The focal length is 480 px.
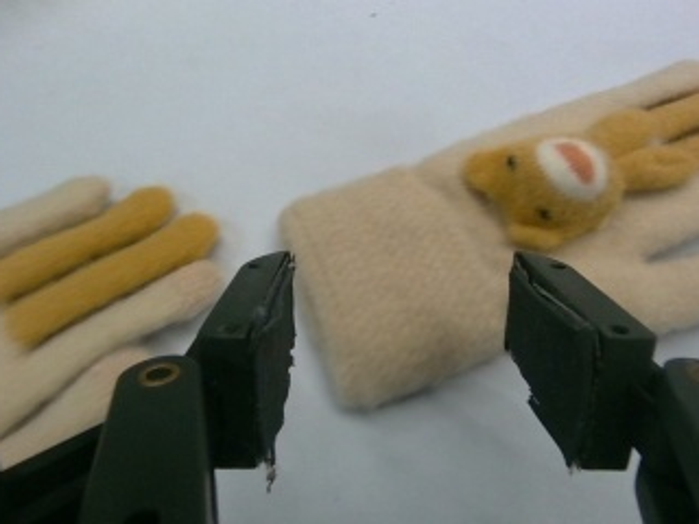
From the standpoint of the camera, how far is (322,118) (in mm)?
203

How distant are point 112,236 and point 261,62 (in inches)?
4.45

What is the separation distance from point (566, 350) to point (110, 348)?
0.440 feet

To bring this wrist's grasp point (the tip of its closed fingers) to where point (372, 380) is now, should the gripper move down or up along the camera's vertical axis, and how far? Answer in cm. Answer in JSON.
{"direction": "down", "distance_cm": 2.6}

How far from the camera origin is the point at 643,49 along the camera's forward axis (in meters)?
0.211

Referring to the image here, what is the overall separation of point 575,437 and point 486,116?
0.154m

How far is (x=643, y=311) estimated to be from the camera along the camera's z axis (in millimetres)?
132

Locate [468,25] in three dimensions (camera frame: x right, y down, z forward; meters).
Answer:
(0.059, -0.117, 0.231)

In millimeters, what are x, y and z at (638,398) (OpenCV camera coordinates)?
(42, 20, 68)

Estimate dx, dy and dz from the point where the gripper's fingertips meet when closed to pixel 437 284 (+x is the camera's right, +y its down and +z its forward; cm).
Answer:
(1.4, 0.0, 2.3)

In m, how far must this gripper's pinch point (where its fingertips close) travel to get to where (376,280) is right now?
0.026

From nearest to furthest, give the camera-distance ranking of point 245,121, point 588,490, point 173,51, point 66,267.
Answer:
point 588,490, point 66,267, point 245,121, point 173,51

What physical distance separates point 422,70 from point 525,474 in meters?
0.170

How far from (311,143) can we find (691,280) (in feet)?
0.465

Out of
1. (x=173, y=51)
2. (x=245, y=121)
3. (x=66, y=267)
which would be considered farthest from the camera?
(x=173, y=51)

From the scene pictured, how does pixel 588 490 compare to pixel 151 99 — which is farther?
pixel 151 99

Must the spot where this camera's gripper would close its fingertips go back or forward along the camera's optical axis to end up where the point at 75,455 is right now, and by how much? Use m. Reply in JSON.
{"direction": "back", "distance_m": 0.049}

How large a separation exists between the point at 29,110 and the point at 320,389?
0.630ft

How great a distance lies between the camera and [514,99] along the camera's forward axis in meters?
0.201

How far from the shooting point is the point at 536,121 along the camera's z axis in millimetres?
182

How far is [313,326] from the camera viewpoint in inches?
5.99

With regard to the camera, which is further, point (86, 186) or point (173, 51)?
point (173, 51)

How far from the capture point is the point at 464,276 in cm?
13.7

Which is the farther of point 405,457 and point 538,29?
point 538,29

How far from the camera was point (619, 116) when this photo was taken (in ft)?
0.540

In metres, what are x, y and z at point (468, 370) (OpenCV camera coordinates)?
(0.036, 0.032, 0.141)

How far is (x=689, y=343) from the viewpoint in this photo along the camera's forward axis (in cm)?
14.0
